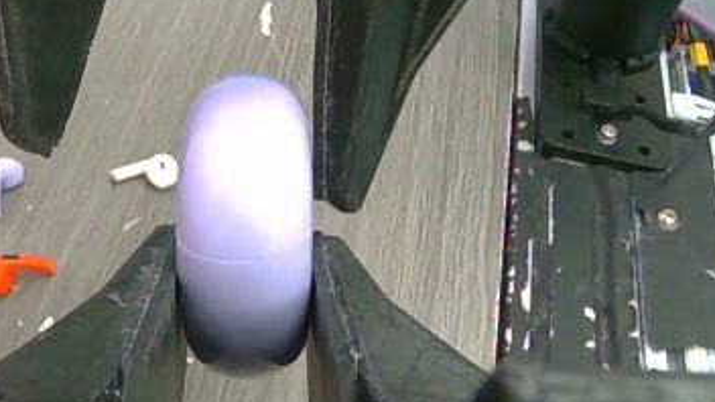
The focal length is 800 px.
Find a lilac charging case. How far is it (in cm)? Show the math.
Position in the image: (248, 202)
Edges: (239, 372), (251, 76)
Apparent size = sqrt((251 - 239)**2 + (372 - 76)**2) = 296 px
Actual size ~ 4.5 cm
Distance from the camera = focal length * actual size / apparent size = 800 * 4.5 / 296 = 12.2 cm
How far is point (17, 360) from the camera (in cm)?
8.6
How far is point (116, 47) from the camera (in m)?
0.464
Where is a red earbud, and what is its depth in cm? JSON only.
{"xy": [11, 264], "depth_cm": 35.2}
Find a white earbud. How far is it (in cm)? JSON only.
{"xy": [147, 169], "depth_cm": 39.6}
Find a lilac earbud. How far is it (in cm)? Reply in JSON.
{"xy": [7, 185], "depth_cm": 38.8}
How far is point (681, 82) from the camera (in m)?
0.472
